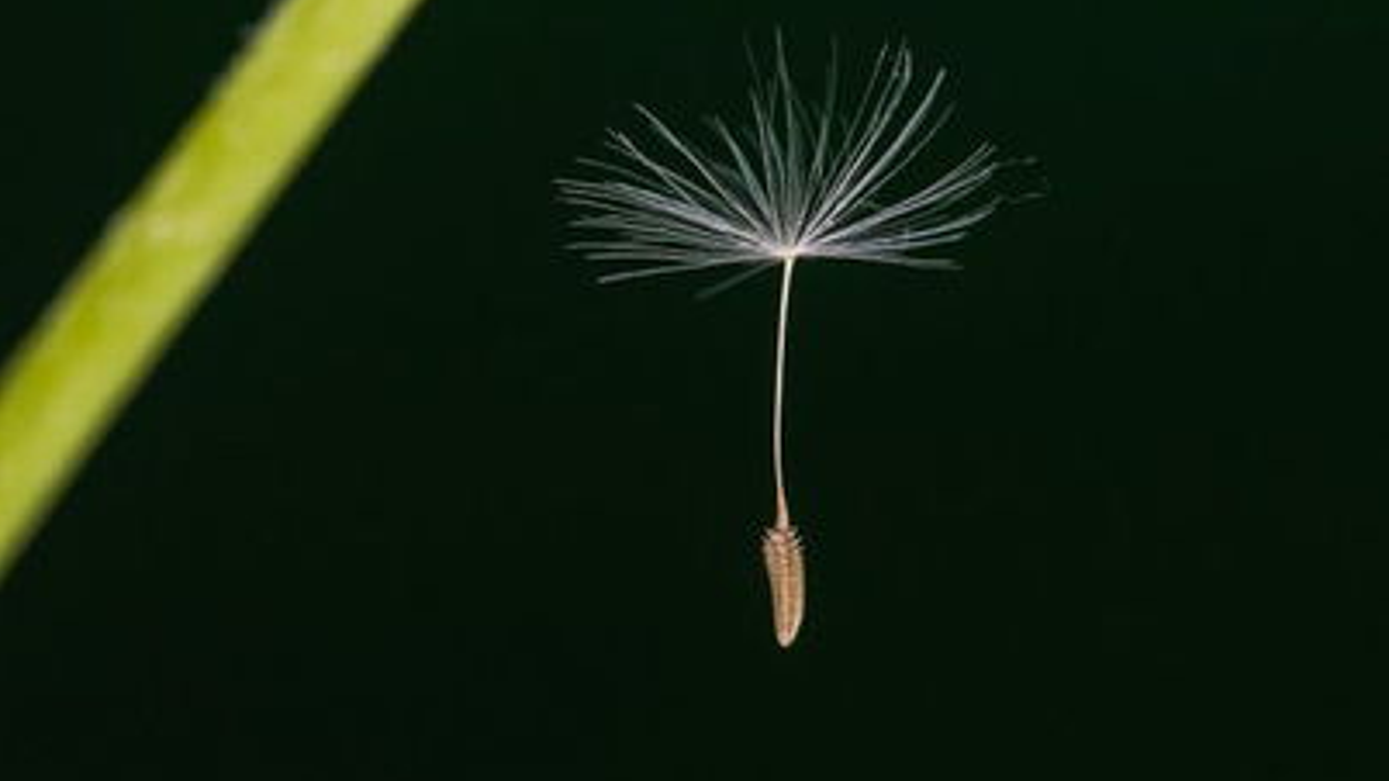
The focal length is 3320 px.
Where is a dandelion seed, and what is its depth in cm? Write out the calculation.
Position in the image: (782, 215)
Opposite edges: (775, 630), (886, 50)
Size in the image = sqrt((886 - 775)^2 + (630 - 50)^2) = 591 px
True size ≈ 2.1 cm
Distance = focal length * true size / size in the image = 3320 * 2.1 / 591 = 11.8 cm
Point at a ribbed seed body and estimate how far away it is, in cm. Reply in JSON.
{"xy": [786, 582], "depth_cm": 9.7}
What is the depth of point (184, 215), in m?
0.08
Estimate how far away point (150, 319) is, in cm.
8.0
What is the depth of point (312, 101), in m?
0.08
